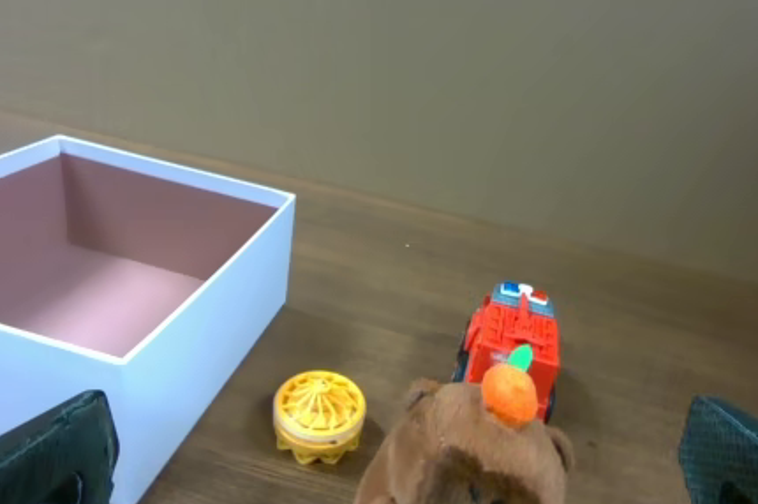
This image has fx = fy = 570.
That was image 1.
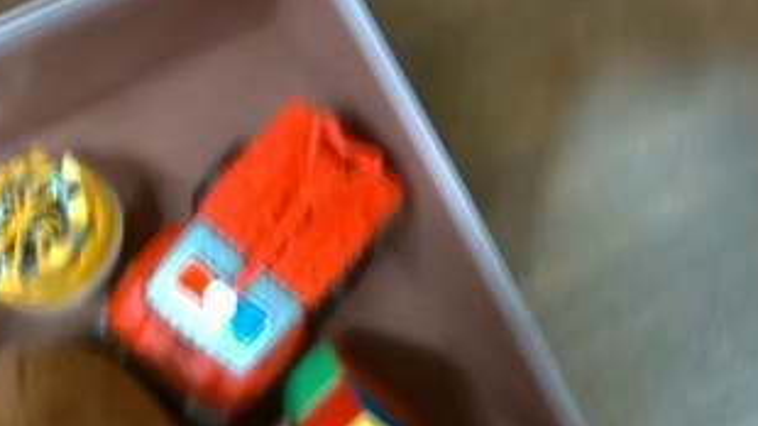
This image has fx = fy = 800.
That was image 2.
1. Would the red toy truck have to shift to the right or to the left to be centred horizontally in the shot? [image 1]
Left
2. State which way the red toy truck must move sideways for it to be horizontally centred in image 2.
Right
